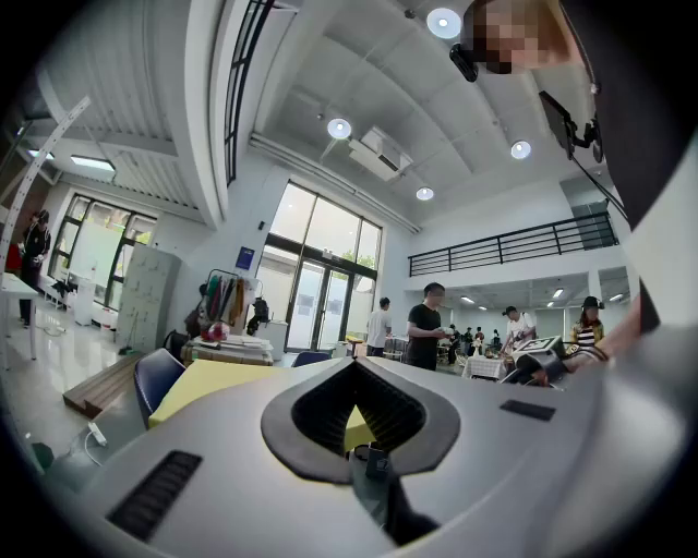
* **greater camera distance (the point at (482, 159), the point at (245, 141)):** point at (482, 159)
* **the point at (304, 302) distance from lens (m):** 4.03
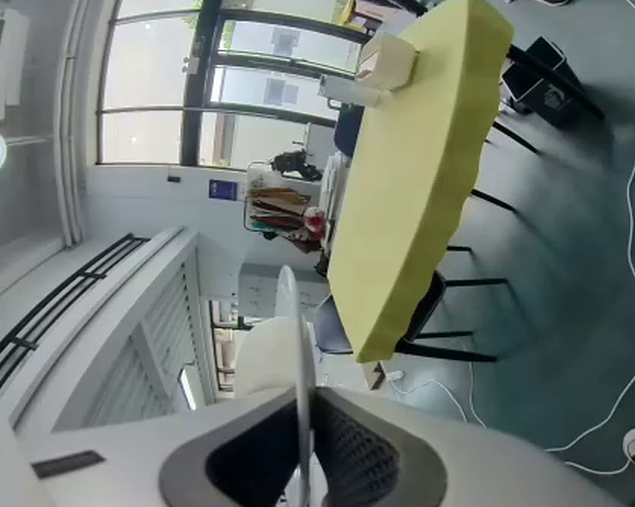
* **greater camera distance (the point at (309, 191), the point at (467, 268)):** point at (309, 191)
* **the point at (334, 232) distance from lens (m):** 2.75
